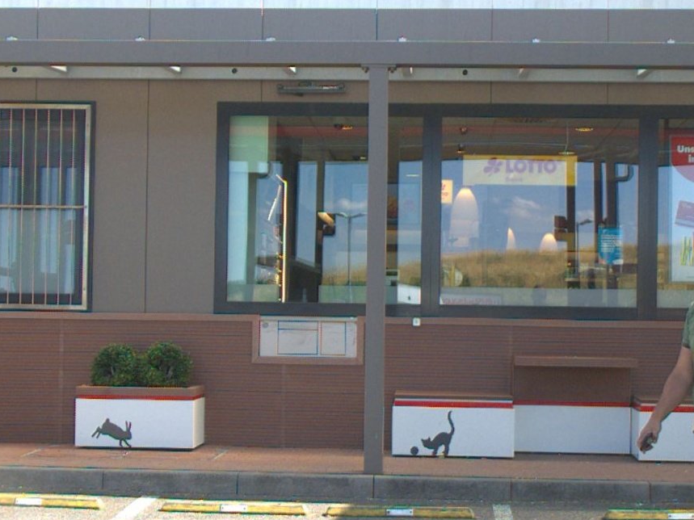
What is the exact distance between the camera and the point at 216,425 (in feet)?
37.0

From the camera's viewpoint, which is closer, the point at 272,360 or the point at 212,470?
the point at 212,470

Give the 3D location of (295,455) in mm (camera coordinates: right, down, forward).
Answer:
(-418, 1514, 10541)

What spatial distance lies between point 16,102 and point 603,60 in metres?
5.20

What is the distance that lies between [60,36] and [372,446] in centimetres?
465

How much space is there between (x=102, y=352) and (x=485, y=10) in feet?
14.2

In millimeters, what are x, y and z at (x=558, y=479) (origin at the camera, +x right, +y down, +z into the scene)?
(1550, 1526, 9475)

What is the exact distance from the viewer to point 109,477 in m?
9.64

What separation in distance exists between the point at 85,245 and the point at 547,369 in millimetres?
4126

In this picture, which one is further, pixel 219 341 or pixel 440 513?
pixel 219 341

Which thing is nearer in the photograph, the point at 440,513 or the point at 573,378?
the point at 440,513

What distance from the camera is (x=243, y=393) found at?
11.3 metres

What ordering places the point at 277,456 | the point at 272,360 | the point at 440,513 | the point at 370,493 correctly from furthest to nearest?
the point at 272,360 > the point at 277,456 > the point at 370,493 > the point at 440,513

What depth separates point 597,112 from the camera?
11.2 metres

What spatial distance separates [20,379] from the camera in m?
11.4

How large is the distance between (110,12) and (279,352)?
3.22m

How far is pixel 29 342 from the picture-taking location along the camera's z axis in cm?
1142

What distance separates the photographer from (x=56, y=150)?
46.9ft

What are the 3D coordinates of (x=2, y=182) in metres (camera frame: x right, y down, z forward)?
(-3.03, -0.64, 11.59)

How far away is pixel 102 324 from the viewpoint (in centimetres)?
1137

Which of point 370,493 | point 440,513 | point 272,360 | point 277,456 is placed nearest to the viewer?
point 440,513

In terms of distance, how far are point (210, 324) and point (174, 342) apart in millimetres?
344

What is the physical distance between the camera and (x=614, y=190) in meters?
18.3
